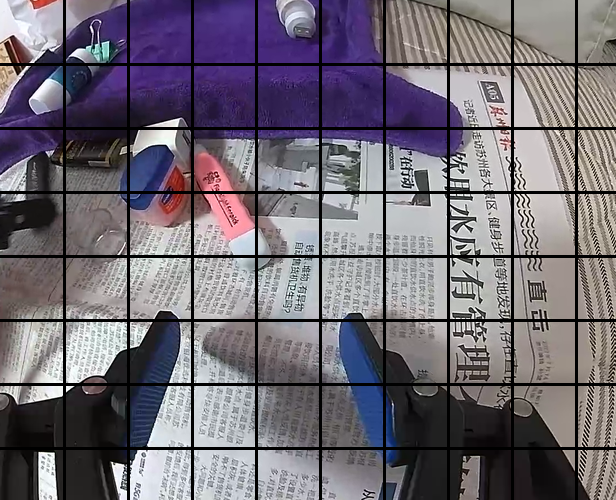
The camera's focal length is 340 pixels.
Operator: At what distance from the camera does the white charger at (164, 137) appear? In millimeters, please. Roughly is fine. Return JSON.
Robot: {"estimate_mm": 170}
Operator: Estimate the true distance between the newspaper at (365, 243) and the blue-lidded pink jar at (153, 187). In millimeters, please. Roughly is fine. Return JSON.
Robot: {"estimate_mm": 103}
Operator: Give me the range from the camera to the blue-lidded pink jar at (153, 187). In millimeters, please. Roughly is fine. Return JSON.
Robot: {"estimate_mm": 150}
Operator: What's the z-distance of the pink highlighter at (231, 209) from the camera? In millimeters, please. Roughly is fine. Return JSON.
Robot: {"estimate_mm": 159}
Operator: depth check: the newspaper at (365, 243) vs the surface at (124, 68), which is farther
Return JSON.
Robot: {"estimate": "surface at (124, 68)"}
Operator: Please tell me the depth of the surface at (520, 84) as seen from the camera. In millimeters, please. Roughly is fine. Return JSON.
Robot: {"estimate_mm": 183}
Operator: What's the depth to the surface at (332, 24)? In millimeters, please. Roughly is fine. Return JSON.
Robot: {"estimate_mm": 240}
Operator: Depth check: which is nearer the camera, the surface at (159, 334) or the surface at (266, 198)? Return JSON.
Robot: {"estimate": "surface at (159, 334)"}
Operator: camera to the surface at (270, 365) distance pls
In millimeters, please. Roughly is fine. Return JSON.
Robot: {"estimate_mm": 128}
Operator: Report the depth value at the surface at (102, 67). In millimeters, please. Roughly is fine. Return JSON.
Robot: {"estimate_mm": 270}
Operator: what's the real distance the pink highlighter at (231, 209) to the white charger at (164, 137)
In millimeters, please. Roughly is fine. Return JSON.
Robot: {"estimate_mm": 61}
